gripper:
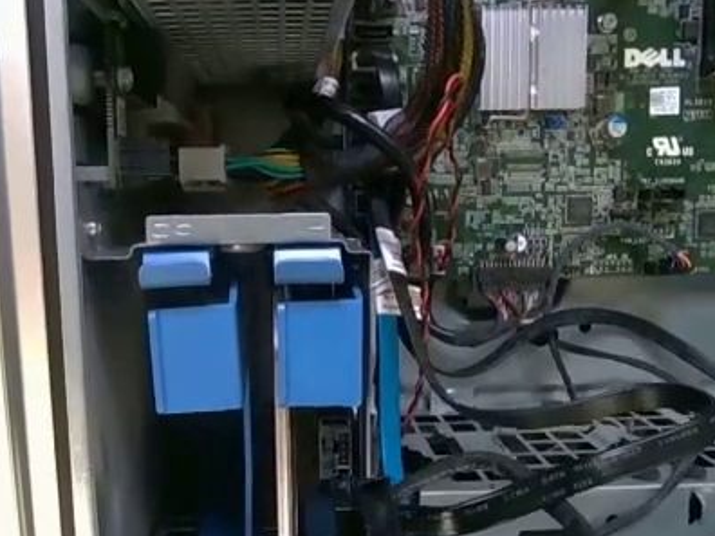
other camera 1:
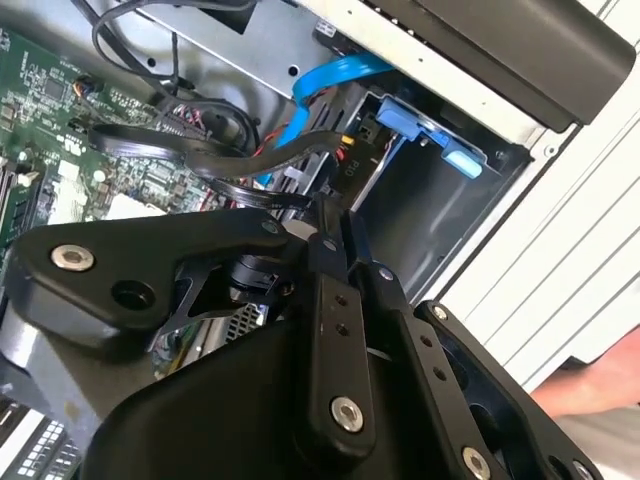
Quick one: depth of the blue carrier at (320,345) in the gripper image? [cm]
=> 17.4
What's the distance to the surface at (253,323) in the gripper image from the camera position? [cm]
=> 18.4
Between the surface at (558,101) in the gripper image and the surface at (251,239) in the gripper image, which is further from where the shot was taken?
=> surface at (558,101) in the gripper image
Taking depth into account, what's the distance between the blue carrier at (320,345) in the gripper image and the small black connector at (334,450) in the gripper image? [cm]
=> 2.9
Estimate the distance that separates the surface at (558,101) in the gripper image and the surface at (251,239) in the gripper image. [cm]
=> 18.9
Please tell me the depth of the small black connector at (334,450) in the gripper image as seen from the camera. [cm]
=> 18.3
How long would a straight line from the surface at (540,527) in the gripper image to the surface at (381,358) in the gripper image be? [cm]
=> 7.9
